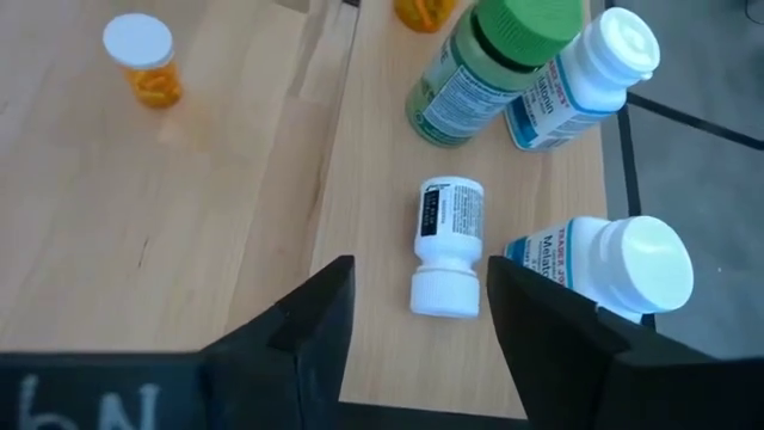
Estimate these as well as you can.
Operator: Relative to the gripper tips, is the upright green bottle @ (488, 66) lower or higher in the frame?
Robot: higher
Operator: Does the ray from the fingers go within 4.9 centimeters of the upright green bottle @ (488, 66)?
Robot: no
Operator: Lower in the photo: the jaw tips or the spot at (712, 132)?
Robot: the jaw tips
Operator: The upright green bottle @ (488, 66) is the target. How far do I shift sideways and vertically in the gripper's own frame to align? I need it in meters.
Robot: right: 0.041, up: 0.057
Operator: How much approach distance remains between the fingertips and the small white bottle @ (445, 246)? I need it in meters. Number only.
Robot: 0.070
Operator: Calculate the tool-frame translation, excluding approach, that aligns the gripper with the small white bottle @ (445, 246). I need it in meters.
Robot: right: 0.022, down: 0.023
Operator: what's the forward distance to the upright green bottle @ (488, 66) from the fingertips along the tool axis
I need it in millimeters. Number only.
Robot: 93
